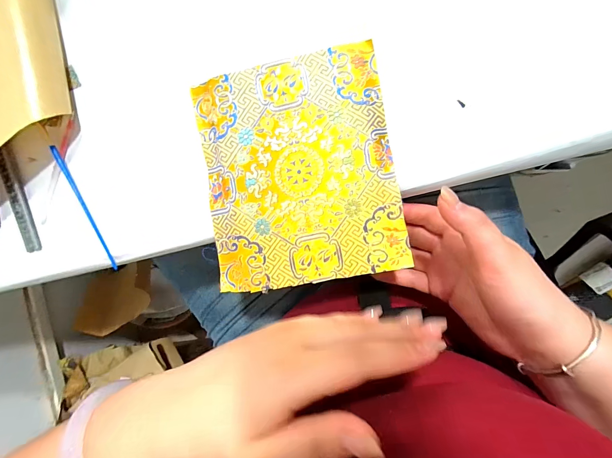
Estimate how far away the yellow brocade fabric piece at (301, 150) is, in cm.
25.5
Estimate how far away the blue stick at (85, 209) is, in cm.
27.4
